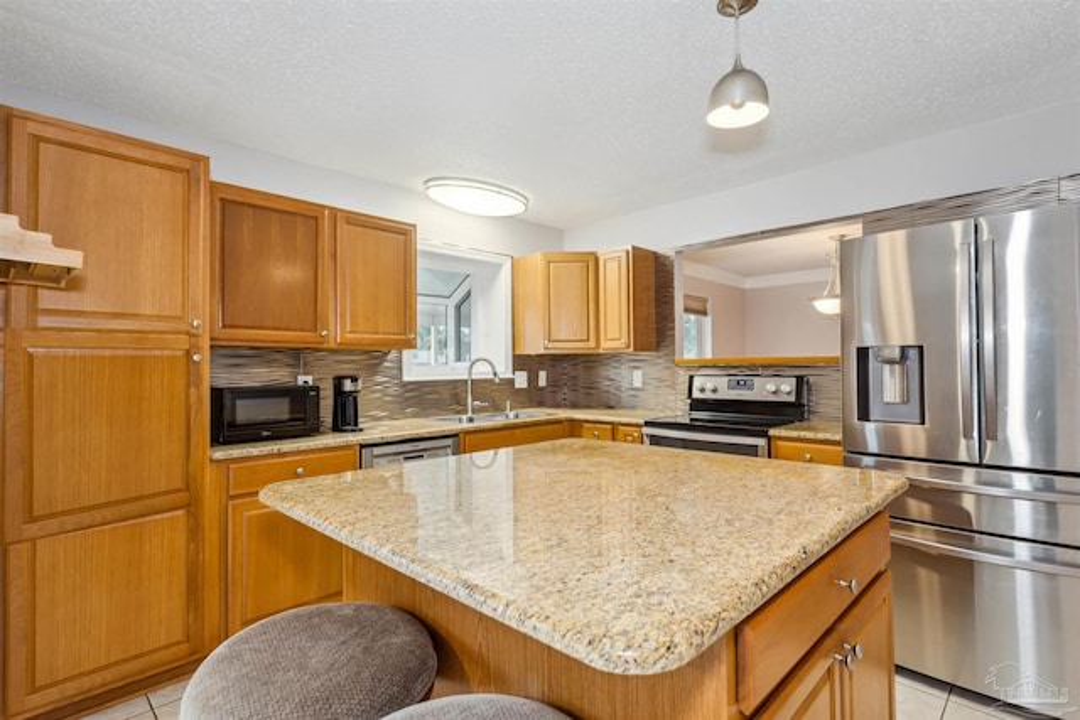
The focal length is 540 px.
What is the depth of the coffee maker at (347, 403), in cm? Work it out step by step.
Endpoints: (346, 375), (345, 432)
Real size ≈ 31.3 cm
Size in the image = √((346 - 345)² + (432 - 375)²) = 57 px
Depth = focal length · real size / size in the image = 540 · 31.3 / 57 = 296.5 cm
